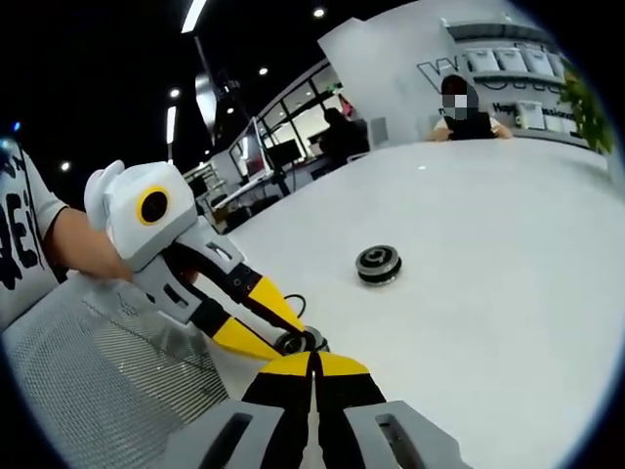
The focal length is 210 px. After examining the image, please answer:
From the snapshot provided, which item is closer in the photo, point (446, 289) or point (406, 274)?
point (446, 289)

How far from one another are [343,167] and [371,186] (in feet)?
1.299

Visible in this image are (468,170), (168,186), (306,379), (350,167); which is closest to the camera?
(306,379)

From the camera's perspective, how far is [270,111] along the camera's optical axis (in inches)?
119.32

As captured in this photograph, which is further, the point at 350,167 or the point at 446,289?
the point at 350,167

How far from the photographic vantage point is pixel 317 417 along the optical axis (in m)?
0.098

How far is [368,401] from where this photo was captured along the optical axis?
58 mm

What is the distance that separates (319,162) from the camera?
1.929m

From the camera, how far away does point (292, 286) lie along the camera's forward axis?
9.17 inches

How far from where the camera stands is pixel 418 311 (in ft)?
0.450

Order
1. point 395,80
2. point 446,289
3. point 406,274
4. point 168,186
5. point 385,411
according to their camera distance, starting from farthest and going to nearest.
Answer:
point 395,80 → point 406,274 → point 446,289 → point 168,186 → point 385,411

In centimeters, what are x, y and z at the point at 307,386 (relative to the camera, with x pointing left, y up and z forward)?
(0.3, -5.5, 6.9)

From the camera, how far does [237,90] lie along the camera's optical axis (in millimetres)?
669

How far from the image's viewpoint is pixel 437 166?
383 mm

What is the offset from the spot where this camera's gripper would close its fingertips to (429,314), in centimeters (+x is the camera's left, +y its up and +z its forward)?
(-8.0, 1.4, 0.4)

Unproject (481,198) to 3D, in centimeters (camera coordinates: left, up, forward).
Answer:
(-23.1, 6.9, 21.1)

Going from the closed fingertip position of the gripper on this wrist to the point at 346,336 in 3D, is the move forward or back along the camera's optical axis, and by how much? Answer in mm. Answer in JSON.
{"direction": "forward", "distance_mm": 22}

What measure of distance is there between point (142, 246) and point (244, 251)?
30.2 centimetres

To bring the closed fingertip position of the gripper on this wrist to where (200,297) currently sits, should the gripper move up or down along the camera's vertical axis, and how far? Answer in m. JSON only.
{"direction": "up", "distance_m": 0.026}

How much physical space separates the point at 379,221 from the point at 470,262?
0.151m

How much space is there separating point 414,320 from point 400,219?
0.164 m

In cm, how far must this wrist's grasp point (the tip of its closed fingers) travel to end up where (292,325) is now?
2.7

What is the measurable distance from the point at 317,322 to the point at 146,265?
14.9cm

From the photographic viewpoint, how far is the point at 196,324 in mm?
121

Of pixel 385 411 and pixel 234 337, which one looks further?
pixel 234 337

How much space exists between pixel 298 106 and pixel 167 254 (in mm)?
3483

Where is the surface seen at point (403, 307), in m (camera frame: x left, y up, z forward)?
(-0.070, -0.046, 0.147)
